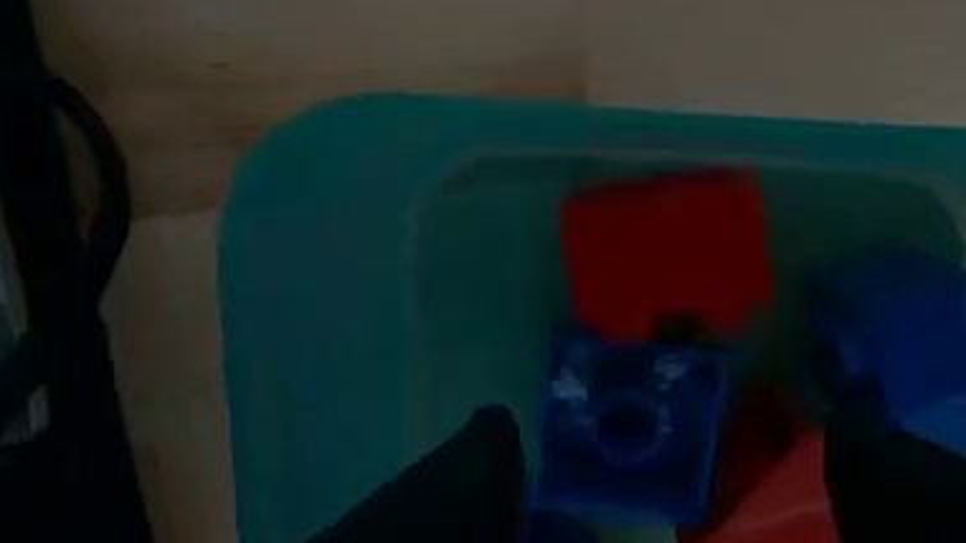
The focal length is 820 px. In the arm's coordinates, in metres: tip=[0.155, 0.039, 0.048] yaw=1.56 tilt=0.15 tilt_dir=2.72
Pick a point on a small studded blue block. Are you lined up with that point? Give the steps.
Small studded blue block: at (632, 422)
Going straight down, the gripper lands at: (657, 376)
Error right in the picture: about -0.004 m
Error up in the picture: about -0.009 m
Picture right, in the arm's axes = (cos(yaw), sin(yaw)) = (cos(1.56), sin(1.56)) = (0.011, 1.000)
Picture up, in the arm's axes = (-sin(yaw), cos(yaw)) = (-1.000, 0.011)
Move = error right * picture right + error up * picture up = -0.004 * (0.011, 1.000) + (-0.009) * (-1.000, 0.011) = (0.009, -0.004) m
Goal = tip + move = (0.155, 0.039) + (0.009, -0.004) = (0.164, 0.035) m
Length of the move = sqrt(0.009^2 + (-0.004)^2) = 0.010 m
Lined up (within 0.02 m)? 0.010 < 0.02, so yes
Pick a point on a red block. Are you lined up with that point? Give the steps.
Red block: at (663, 247)
Going straight down, the gripper lands at: (657, 376)
Error right in the picture: about 0.001 m
Error up in the picture: about 0.022 m
Picture right, in the arm's axes = (cos(yaw), sin(yaw)) = (cos(1.56), sin(1.56)) = (0.011, 1.000)
Picture up, in the arm's axes = (-sin(yaw), cos(yaw)) = (-1.000, 0.011)
Move = error right * picture right + error up * picture up = 0.001 * (0.011, 1.000) + 0.022 * (-1.000, 0.011) = (-0.022, 0.001) m
Goal = tip + move = (0.155, 0.039) + (-0.022, 0.001) = (0.133, 0.040) m
Length of the move = sqrt((-0.022)^2 + 0.001^2) = 0.022 m
Lined up (within 0.02 m)? 0.022 >= 0.02, so no
